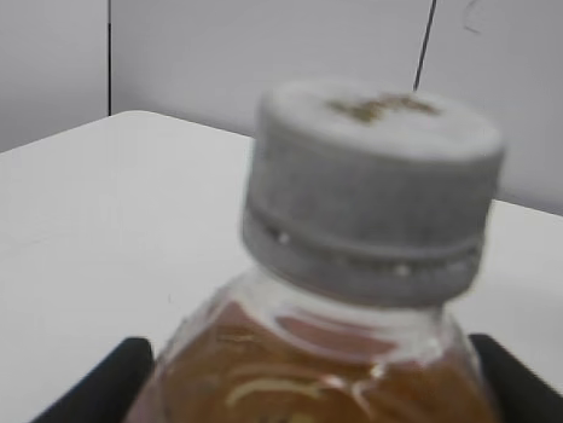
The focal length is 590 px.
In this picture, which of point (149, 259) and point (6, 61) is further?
point (6, 61)

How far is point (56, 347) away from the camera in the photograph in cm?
32.9

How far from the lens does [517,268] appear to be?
46.8 centimetres

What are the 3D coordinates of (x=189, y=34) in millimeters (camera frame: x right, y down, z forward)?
(-106, -203, 683)

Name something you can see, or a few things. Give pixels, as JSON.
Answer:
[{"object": "bottle", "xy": [318, 419]}, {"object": "cap", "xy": [371, 190]}]

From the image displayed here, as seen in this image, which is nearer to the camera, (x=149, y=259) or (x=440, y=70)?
(x=149, y=259)

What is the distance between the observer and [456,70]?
0.58 metres

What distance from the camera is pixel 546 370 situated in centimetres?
35.8

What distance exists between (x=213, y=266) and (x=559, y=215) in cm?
36.5

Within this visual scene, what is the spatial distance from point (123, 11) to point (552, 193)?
519 millimetres

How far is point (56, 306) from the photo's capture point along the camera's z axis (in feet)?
1.19

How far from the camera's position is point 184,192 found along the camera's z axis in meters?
0.53

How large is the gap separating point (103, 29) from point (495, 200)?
49.4 centimetres

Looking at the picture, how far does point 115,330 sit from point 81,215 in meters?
0.15

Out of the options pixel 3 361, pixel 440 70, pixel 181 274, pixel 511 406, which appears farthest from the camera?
pixel 440 70

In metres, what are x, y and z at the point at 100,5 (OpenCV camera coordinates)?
(-0.212, -0.243, 0.706)

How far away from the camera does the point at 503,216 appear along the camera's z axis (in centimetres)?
55.3

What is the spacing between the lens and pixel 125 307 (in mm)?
368
